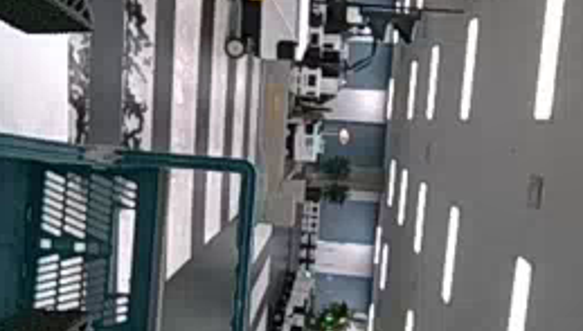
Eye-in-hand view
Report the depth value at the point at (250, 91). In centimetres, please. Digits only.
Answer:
580.9
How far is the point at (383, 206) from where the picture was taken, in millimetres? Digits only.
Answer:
12568
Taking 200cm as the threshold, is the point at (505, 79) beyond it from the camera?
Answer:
Yes.
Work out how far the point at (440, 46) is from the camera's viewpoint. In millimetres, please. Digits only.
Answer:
8173
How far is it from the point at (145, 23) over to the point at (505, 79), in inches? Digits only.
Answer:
148.0
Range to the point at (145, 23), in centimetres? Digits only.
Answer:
259.4
